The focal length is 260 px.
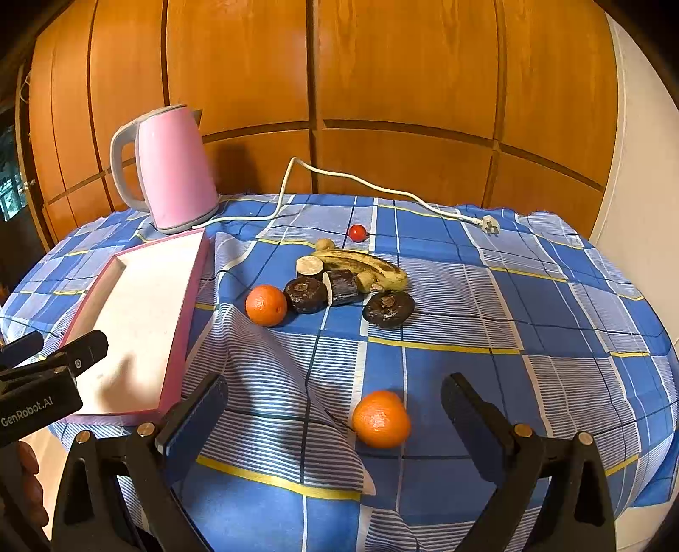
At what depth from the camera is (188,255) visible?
34.8 cm

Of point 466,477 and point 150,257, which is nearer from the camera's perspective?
point 466,477

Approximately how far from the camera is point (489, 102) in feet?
1.132

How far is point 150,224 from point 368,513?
1.962 ft

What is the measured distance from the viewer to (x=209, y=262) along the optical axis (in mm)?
332

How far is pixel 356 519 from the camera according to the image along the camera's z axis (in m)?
0.109

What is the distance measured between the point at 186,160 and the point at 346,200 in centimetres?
31.9

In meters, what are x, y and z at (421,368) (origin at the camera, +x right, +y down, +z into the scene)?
(0.076, 0.063, 0.213)

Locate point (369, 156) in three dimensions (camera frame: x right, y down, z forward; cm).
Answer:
(7.5, -28.8, 48.4)

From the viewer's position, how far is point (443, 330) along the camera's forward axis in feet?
0.813

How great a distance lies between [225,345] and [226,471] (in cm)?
10.7

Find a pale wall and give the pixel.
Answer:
(637,178)

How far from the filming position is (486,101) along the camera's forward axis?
1.137ft

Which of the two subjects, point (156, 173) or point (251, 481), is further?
point (156, 173)

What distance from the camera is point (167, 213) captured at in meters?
0.398

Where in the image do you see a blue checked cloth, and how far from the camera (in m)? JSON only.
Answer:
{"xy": [531, 323], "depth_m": 0.247}

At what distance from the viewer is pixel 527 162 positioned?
0.403m

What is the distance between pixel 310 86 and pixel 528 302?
1.772 ft

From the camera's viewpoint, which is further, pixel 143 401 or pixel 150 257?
pixel 150 257
